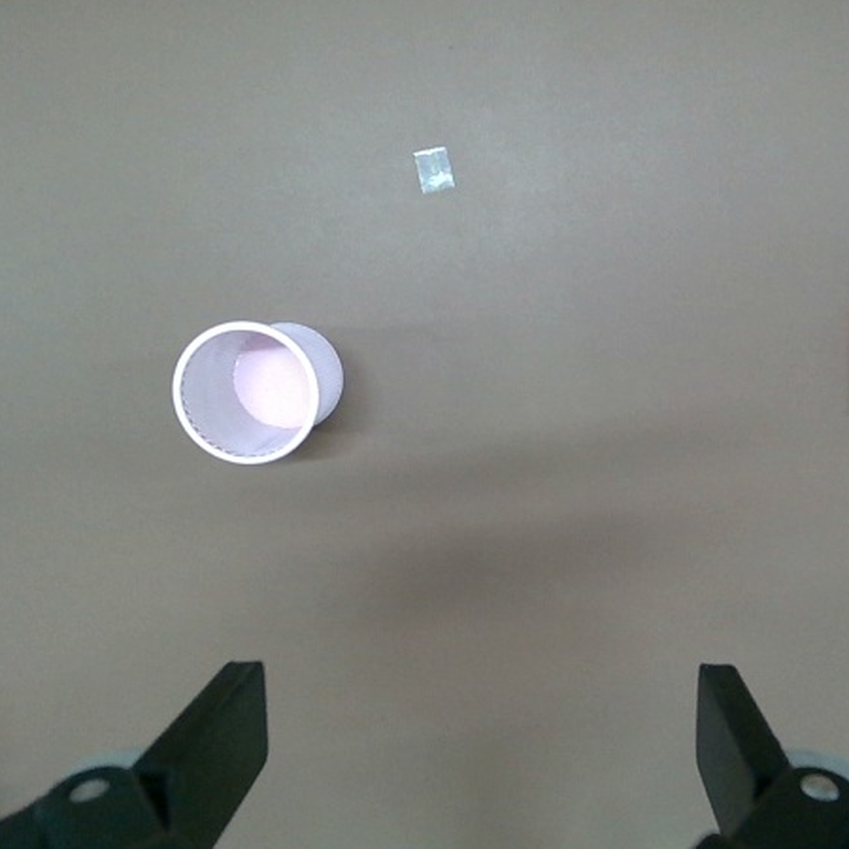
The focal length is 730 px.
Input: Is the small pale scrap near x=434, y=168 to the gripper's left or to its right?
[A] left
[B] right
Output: [A]
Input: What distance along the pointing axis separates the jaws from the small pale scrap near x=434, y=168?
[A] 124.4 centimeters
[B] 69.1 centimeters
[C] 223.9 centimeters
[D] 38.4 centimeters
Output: [D]
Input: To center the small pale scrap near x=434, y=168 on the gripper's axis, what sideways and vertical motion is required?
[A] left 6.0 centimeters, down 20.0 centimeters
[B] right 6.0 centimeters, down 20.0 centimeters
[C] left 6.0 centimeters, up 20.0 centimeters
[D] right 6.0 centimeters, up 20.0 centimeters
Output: [C]
